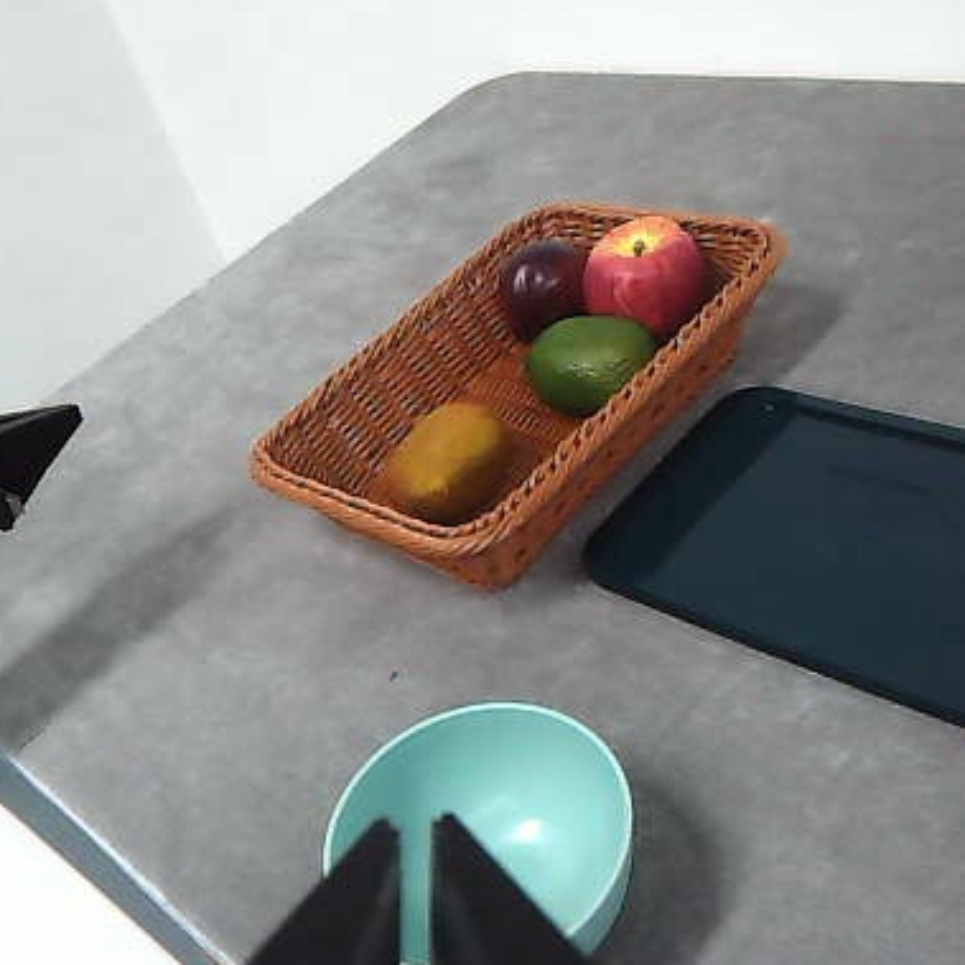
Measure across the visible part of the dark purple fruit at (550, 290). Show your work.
Physical span: about 5.1 cm
Opposite edges: (500, 290), (581, 290)
Span in pixels = 581 - 500 = 81 px
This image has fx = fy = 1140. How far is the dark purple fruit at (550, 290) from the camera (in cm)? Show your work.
Depth = focal length * physical span / span in pixels = 1140 * 5.1 / 81 = 71.8 cm
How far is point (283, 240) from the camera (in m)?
0.997
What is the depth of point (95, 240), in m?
1.596
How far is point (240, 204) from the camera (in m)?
1.597
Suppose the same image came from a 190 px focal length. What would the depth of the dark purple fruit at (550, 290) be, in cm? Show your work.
Depth = focal length * physical span / span in pixels = 190 * 5.1 / 81 = 12.0 cm
